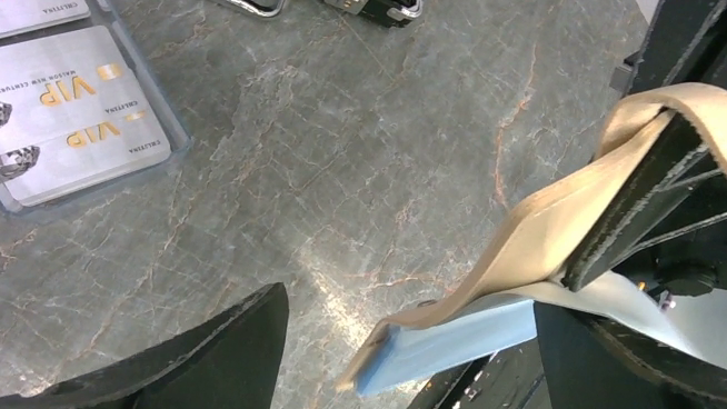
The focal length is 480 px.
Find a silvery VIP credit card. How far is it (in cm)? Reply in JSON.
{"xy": [33, 89], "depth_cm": 26.8}
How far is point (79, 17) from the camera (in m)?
0.29
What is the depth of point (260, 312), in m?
0.12
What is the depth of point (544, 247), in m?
0.12
